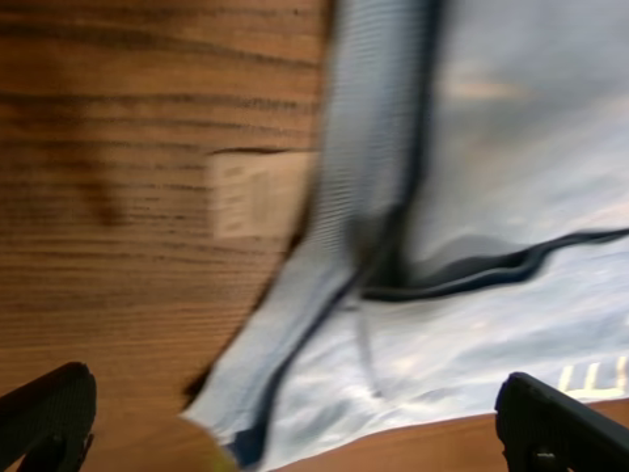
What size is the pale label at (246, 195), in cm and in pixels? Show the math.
Real size ≈ 2.5 cm
Endpoints: (211, 195), (308, 195)
Size in pixels = 308 - 211 = 97 px
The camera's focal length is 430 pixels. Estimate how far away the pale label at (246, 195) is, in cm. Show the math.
Distance = focal length · real size / size in pixels = 430 · 2.5 / 97 = 11.1 cm
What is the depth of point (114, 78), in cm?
8.3
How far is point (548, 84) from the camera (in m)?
0.098
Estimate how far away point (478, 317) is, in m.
0.162
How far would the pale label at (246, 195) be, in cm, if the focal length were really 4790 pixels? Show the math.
Distance = focal length · real size / size in pixels = 4790 · 2.5 / 97 = 123.5 cm
